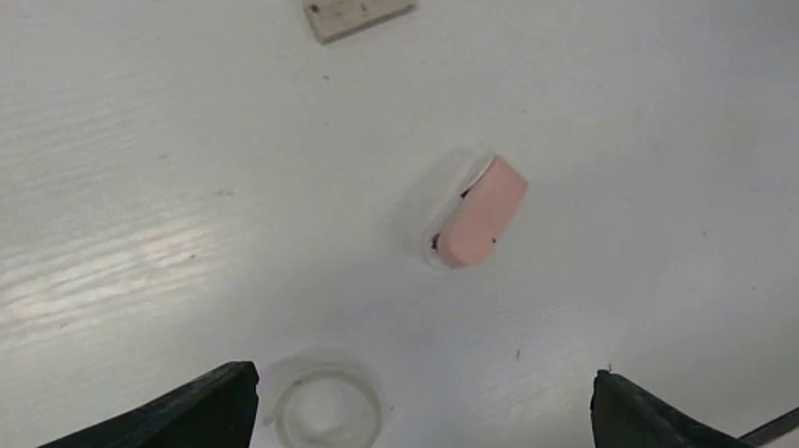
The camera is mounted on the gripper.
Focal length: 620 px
Would you mind estimating how wide the pink eraser is? 1.0 inches.
How long is the pink eraser, measured along its longest visible side? 2.4 inches.
